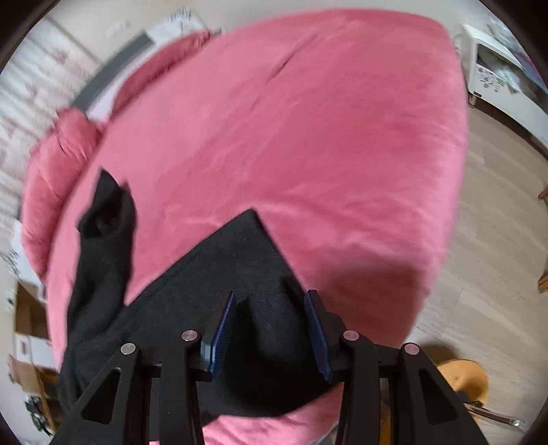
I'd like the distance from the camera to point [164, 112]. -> ~41.0 cm
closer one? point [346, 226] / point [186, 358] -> point [186, 358]
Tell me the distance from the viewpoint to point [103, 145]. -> ~67.1 cm
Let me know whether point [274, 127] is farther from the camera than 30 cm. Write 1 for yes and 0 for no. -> 0
